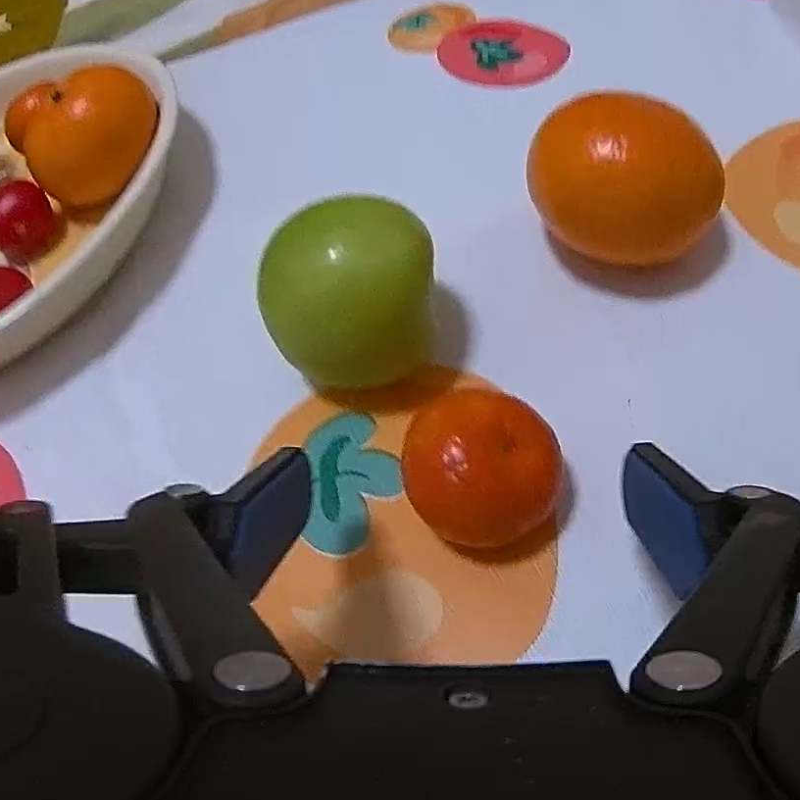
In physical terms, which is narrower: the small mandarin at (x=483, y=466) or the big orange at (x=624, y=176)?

small mandarin

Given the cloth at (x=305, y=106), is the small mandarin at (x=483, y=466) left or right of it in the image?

right

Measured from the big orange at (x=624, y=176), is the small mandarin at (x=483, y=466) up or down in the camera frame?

down

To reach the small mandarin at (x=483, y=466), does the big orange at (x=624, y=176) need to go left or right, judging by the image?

left

